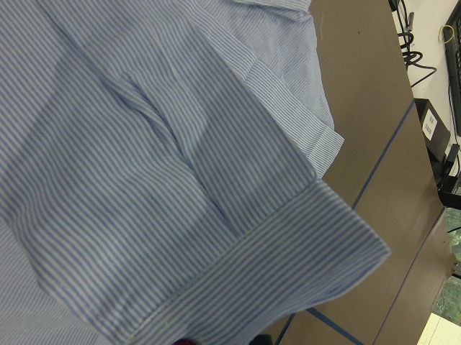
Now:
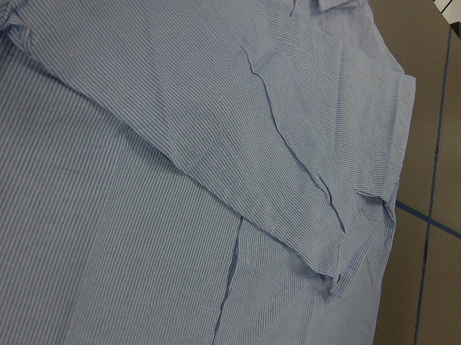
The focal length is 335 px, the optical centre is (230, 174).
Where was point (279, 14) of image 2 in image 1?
out of view
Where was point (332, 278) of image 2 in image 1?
out of view
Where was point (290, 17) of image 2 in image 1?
out of view
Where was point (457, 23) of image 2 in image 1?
[426, 100]
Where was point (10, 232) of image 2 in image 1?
out of view
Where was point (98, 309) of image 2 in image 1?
out of view
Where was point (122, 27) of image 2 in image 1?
out of view
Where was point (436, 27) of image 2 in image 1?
[395, 93]
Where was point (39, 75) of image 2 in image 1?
out of view
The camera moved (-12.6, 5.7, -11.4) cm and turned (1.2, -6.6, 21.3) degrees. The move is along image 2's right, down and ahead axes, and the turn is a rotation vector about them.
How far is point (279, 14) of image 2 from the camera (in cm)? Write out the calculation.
In image 1: out of view, so can't triangulate
Depth: about 36.6 cm
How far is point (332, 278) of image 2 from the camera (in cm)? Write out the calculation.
In image 1: out of view, so can't triangulate
Depth: about 39.4 cm
